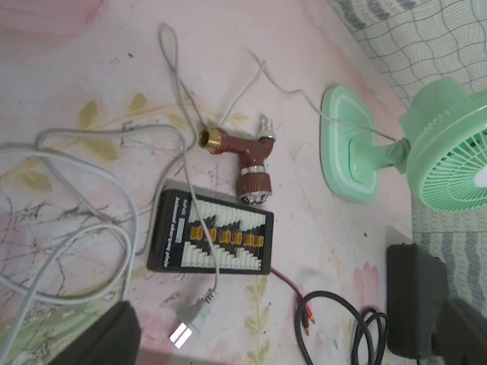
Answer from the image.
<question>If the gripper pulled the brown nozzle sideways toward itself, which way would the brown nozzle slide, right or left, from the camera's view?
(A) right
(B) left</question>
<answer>(A)</answer>
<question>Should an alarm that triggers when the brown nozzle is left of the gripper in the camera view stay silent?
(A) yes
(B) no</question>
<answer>(B)</answer>
